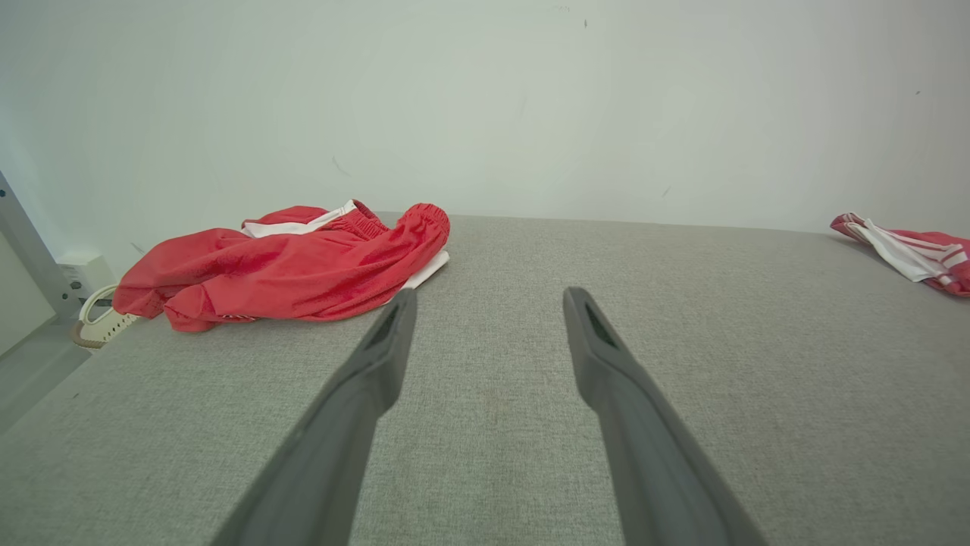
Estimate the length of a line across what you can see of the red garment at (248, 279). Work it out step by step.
Physical span ~ 29.2 cm
Opposite edges: (113, 306), (445, 241)
Span in the image = sqrt((445 - 113)**2 + (306 - 241)**2) = 338 px
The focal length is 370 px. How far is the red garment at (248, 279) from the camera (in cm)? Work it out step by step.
Depth = focal length * physical span / span in the image = 370 * 29.2 / 338 = 32.0 cm
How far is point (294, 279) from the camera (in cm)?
26.4
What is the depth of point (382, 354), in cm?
8.2
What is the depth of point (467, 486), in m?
0.185
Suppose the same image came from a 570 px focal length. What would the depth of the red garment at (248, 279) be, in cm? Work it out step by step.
Depth = focal length * physical span / span in the image = 570 * 29.2 / 338 = 49.2 cm
